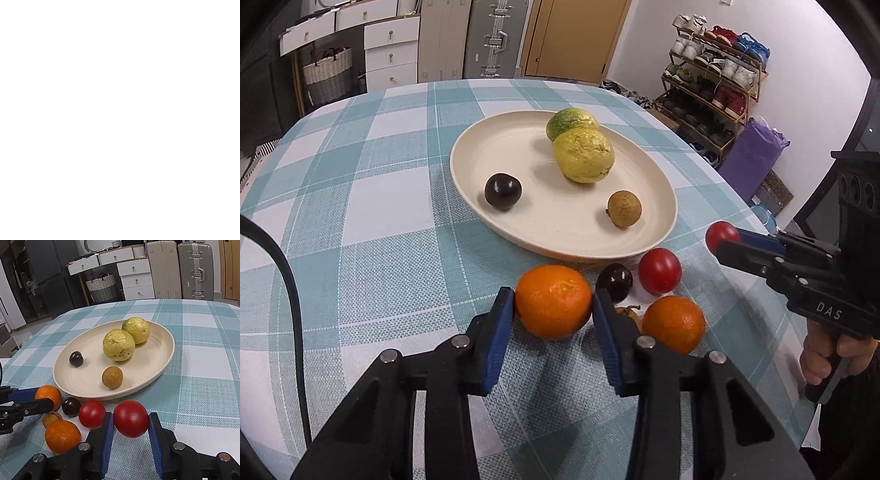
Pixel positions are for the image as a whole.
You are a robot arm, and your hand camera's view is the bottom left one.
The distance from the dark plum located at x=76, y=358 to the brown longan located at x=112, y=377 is nine centimetres.
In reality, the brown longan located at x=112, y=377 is three centimetres wide.
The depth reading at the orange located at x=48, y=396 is eighteen centimetres.
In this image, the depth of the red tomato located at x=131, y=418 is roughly eleven centimetres.
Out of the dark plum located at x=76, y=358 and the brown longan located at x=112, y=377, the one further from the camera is the dark plum.
